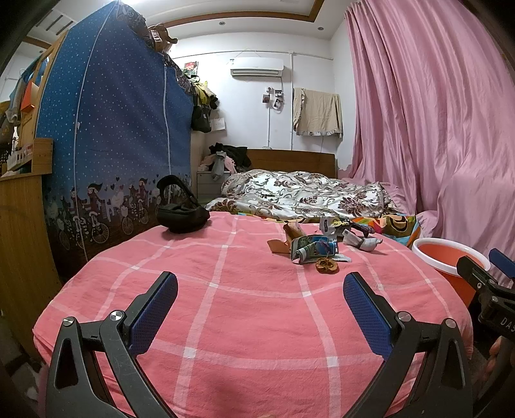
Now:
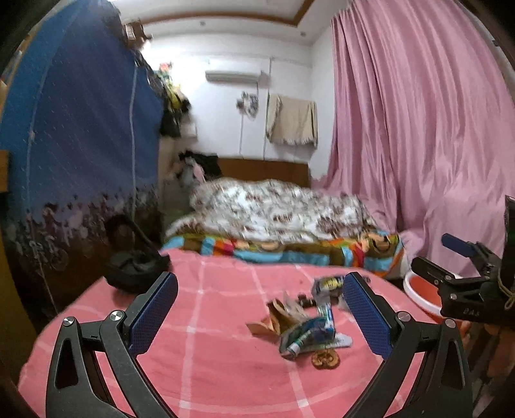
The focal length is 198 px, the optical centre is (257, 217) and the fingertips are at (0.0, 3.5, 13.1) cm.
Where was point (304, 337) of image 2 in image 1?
[309, 245]
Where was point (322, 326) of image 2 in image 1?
[325, 241]
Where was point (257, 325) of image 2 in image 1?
[275, 241]
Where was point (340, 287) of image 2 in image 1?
[344, 226]
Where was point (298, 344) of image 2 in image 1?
[305, 248]
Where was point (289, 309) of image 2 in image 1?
[299, 227]
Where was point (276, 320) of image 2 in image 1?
[289, 237]
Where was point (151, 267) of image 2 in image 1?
[196, 209]
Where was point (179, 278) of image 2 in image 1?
[216, 226]
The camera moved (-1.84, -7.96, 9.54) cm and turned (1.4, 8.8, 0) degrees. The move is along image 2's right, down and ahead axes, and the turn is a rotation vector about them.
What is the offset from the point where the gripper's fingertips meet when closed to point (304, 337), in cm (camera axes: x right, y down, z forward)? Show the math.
In image 1: (309, 245)
Lens distortion: too large to triangulate
Estimated depth: about 17.4 cm
Right of the camera: about 4.8 cm
Down from the camera: about 12.4 cm
Offset = (right, down, depth) - fingertips = (4.8, 12.4, 17.4) - (0.0, 3.5, 13.1) = (4.8, 8.9, 4.3) cm
If I closed now, would that point be between the fingertips? no
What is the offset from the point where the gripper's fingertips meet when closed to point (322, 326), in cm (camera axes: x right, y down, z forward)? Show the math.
In image 1: (325, 241)
Lens distortion: too large to triangulate
Estimated depth: about 18.8 cm
Right of the camera: about 7.2 cm
Down from the camera: about 12.1 cm
Offset = (right, down, depth) - fingertips = (7.2, 12.1, 18.8) - (0.0, 3.5, 13.1) = (7.2, 8.6, 5.7) cm
If I closed now, would that point be between the fingertips? no
